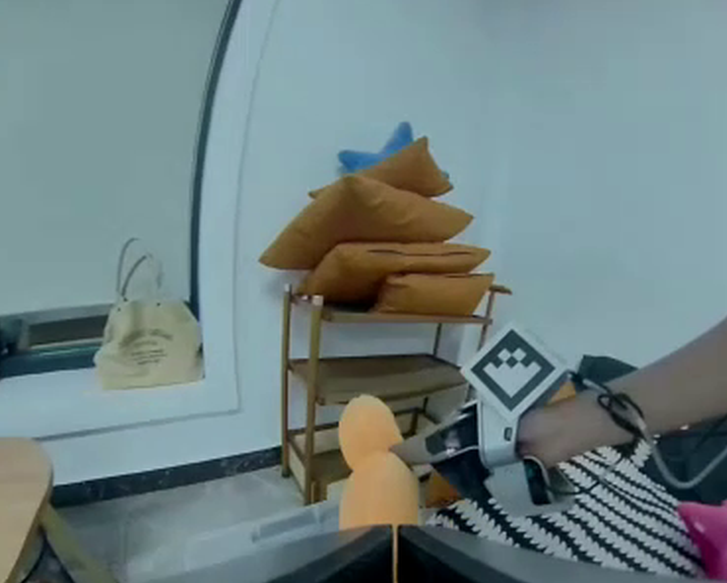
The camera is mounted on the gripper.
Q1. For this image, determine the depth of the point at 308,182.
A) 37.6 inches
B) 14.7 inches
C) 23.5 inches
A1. A

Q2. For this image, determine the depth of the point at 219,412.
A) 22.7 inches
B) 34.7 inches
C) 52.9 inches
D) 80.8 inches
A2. B

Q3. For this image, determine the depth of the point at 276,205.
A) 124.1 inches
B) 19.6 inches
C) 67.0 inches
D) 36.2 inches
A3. D

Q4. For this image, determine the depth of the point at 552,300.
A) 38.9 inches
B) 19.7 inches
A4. A

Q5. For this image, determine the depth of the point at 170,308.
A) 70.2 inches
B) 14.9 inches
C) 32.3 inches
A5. C

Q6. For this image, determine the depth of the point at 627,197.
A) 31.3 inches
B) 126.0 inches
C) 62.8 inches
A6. A

